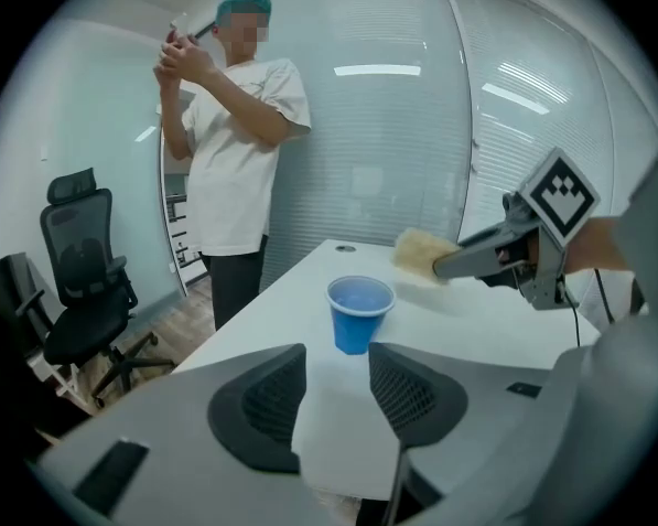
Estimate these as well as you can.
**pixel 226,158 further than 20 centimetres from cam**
Yes

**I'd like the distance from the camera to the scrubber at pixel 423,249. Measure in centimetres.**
18.5

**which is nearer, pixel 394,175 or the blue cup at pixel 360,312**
blue cup at pixel 360,312

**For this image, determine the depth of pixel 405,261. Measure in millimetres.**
202

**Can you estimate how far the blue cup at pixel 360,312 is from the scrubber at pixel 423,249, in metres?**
0.115

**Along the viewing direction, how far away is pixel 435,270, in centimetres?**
17.6

